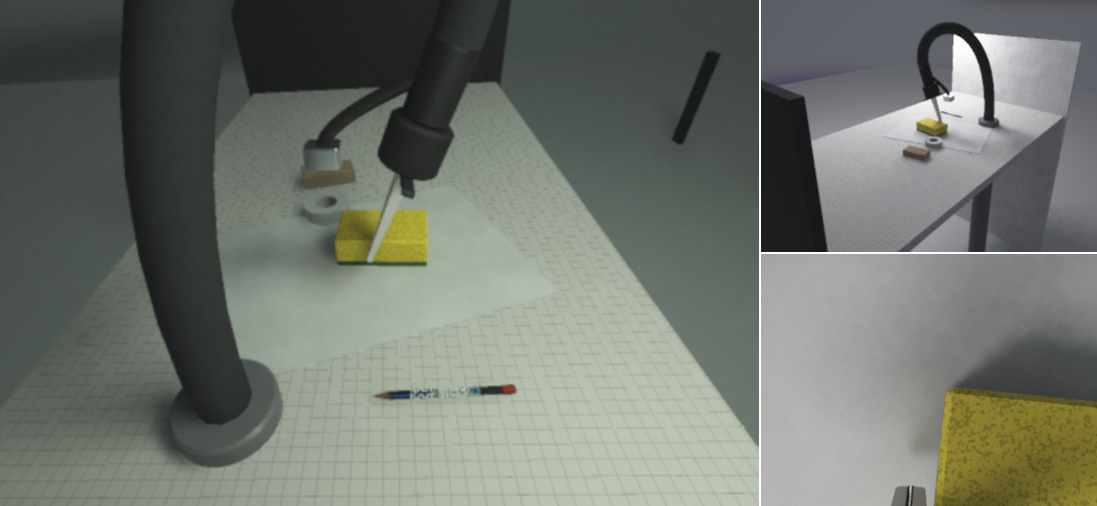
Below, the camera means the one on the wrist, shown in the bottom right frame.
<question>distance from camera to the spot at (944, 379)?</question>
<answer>0.13 metres</answer>
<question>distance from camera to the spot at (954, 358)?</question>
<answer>0.13 metres</answer>
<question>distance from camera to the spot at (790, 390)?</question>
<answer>0.13 metres</answer>
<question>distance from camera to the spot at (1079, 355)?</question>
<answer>0.13 metres</answer>
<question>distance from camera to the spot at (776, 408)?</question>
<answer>0.13 metres</answer>
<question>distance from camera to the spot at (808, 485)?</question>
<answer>0.13 metres</answer>
